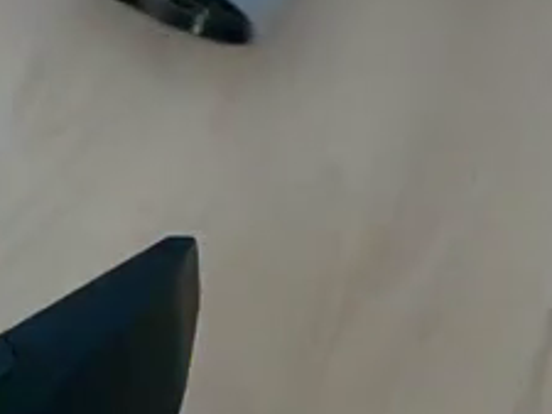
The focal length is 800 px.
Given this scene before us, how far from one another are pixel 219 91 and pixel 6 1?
0.056 metres

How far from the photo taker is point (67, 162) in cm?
19.3

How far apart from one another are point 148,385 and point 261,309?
10.7cm

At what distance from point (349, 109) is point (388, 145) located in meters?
0.013

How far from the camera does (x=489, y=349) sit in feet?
0.645

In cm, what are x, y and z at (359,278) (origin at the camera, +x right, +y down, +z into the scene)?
(2.1, 1.7, 19.5)

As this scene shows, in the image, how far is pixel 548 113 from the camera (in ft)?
0.648

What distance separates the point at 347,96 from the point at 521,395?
86 mm

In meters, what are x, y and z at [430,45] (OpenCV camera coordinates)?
(0.039, -0.041, 0.196)

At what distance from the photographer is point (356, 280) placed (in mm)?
195

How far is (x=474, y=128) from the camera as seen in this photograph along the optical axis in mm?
197

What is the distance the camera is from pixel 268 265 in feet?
0.638

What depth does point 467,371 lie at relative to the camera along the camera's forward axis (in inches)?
7.74

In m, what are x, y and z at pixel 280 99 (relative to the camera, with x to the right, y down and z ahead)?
(0.002, -0.027, 0.195)

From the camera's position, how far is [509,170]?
0.646 ft

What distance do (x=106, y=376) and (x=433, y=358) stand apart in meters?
0.132

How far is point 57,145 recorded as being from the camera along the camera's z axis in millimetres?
192

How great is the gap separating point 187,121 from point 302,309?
0.175ft
